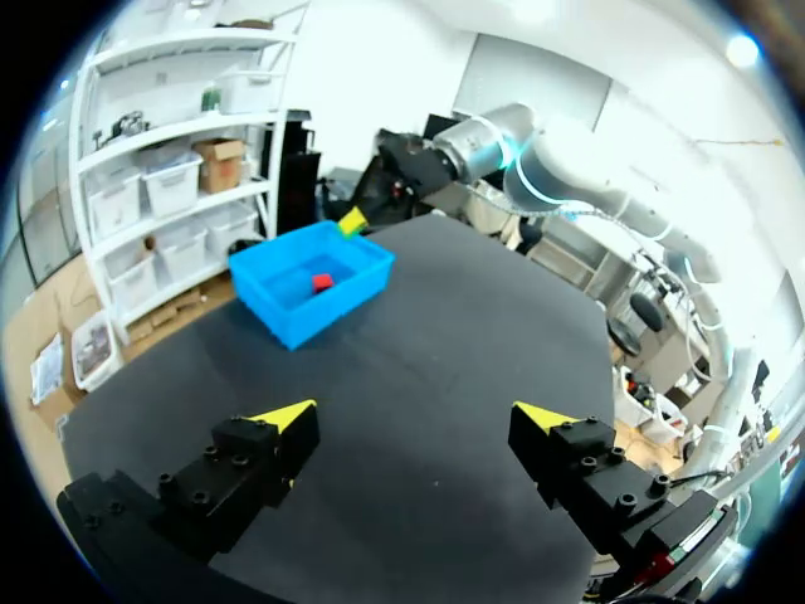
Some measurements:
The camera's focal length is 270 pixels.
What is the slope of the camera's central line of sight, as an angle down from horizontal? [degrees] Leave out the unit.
38
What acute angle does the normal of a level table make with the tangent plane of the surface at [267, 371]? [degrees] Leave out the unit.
90
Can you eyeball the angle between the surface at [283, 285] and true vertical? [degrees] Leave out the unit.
87
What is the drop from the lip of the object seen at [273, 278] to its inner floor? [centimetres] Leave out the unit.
6.8
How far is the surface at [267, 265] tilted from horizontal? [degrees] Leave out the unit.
85
